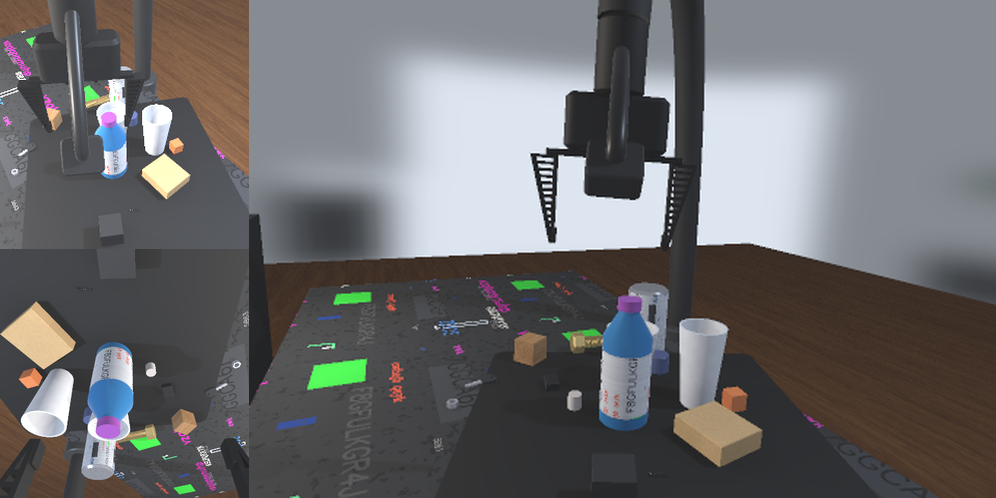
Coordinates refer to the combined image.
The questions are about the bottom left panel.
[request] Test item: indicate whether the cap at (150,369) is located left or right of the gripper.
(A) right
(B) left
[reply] A
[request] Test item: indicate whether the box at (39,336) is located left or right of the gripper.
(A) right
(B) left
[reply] B
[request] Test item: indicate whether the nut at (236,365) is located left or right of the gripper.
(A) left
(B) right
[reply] B
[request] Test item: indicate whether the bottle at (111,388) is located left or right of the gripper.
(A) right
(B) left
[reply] B
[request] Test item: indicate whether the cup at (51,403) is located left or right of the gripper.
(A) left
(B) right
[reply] A
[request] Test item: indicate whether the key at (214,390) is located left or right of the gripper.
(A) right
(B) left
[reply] A
